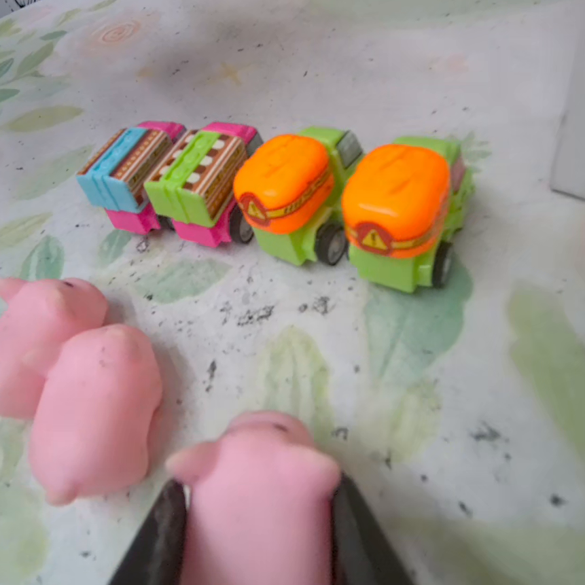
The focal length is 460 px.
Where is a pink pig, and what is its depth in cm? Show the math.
Pixel: (259, 477)
Endpoints: (187, 518), (331, 518)
Size in the image = 331 − 187 = 144 px
Real size ≈ 2.6 cm
Depth = focal length × real size / size in the image = 460 × 2.6 / 144 = 8.3 cm
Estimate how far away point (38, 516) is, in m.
0.125
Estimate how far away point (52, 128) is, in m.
0.272
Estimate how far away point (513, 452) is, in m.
0.106
